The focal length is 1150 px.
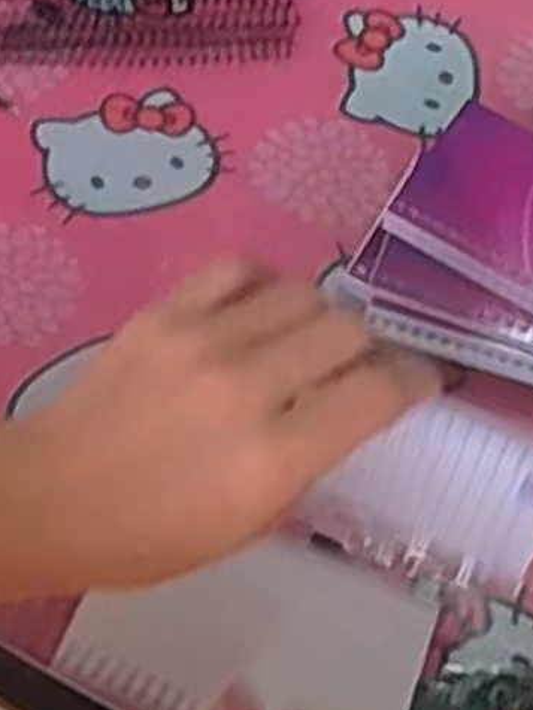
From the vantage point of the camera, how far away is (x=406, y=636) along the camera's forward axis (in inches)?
18.04

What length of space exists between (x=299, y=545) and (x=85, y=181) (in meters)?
0.203

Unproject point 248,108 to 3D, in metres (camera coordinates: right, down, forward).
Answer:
(-0.009, -0.125, 0.578)

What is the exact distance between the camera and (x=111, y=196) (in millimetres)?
544

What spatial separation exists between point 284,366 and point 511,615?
0.178 m

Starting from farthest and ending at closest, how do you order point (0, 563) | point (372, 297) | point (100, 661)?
point (372, 297)
point (100, 661)
point (0, 563)

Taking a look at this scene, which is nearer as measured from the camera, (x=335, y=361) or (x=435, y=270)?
(x=335, y=361)

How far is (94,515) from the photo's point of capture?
1.123 ft

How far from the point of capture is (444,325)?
1.655ft

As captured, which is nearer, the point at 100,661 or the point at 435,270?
the point at 100,661

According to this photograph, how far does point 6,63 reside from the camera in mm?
577

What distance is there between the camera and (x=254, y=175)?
1.834 ft

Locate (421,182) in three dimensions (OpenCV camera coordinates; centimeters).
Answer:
(6.8, -7.6, 50.8)

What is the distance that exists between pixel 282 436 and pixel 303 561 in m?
0.141

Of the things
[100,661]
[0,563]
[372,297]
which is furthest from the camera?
[372,297]

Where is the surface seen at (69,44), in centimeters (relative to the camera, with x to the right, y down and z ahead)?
(-10.2, -16.2, 58.9)

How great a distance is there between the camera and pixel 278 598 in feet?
1.513

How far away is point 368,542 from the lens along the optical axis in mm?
468

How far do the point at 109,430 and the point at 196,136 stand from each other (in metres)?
0.260

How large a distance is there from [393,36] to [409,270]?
171mm

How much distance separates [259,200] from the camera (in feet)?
1.807

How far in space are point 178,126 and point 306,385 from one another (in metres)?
0.260
